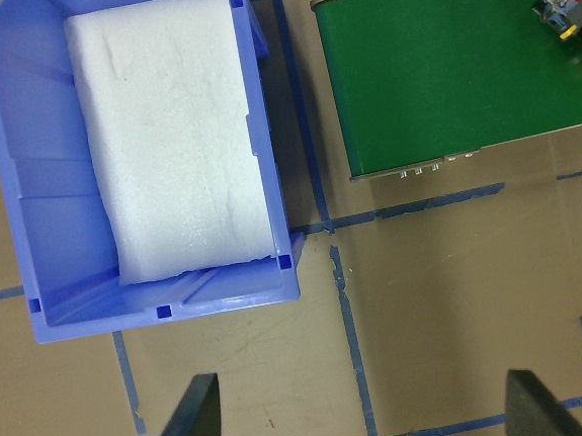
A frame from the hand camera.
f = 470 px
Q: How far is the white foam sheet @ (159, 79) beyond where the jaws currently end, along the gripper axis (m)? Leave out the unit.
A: 0.298
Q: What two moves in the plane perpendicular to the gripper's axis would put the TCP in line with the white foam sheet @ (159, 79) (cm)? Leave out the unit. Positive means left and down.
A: 16.8, -15.2
